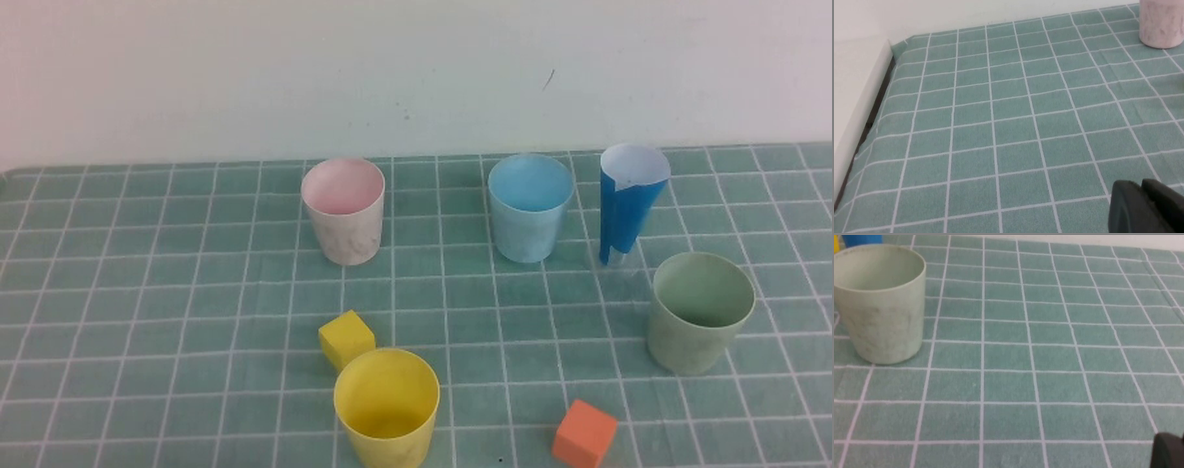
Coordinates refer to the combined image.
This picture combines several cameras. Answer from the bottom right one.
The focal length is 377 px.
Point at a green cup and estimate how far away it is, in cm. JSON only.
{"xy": [881, 301], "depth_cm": 29.3}
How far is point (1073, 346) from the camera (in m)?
0.408
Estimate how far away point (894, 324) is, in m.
0.315
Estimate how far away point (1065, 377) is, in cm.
37.0
